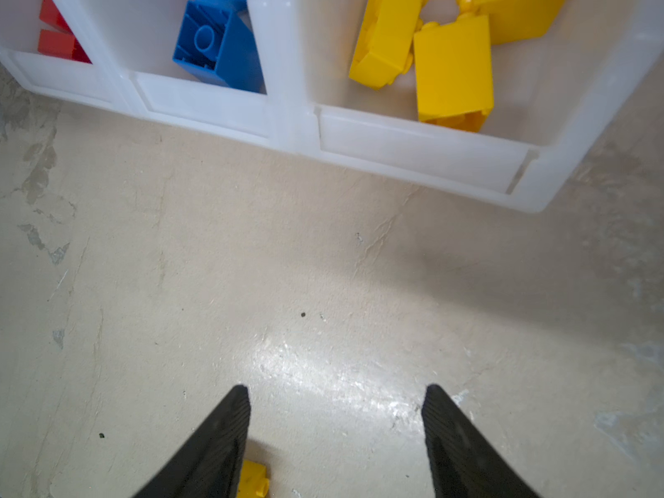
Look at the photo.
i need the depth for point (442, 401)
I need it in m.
About 0.083 meters

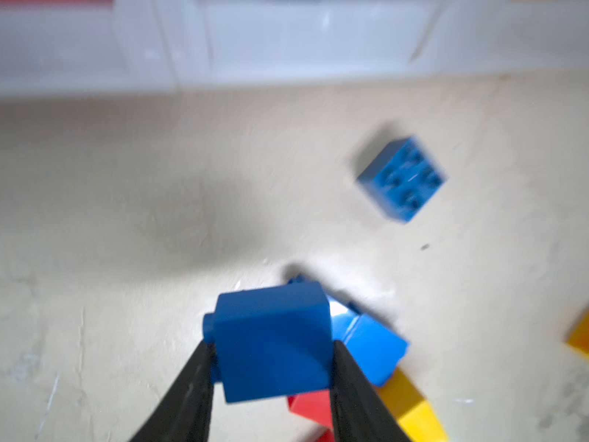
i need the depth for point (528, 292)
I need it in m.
About 0.184 meters

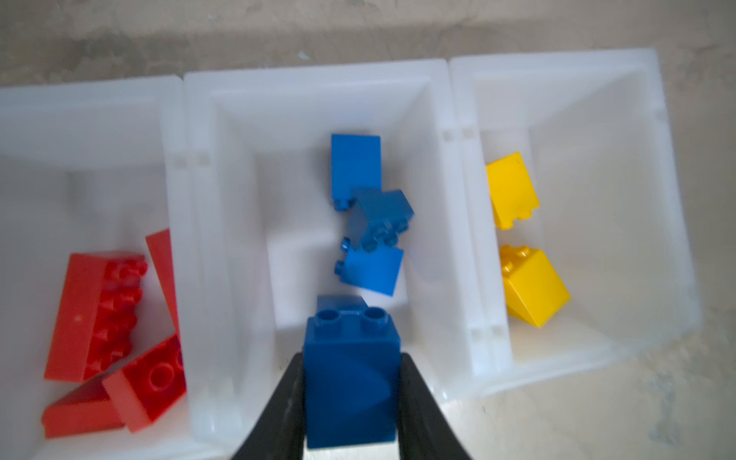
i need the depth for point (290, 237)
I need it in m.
About 0.182 meters

